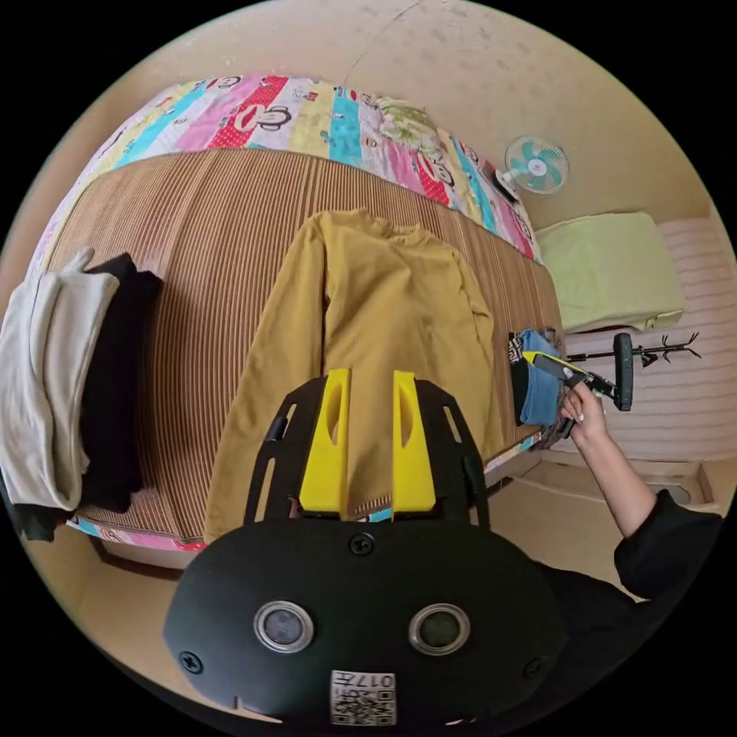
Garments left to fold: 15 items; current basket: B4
Prompt: checking depth order, the spot at 551,299 or the spot at 274,236 nearer the camera? Return JSON.
Response: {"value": "spot at 274,236"}

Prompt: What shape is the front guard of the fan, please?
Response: Round

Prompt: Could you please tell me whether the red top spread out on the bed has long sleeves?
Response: Yes, but it's mustard yellow, not red.

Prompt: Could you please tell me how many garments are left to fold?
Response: 15 items

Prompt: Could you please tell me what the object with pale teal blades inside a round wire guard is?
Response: It is an electric fan.

Prompt: Would you say the striped mat seen at 206,229 lies more than 13 centimetres from where the camera is? Return JSON.
Response: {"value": true}

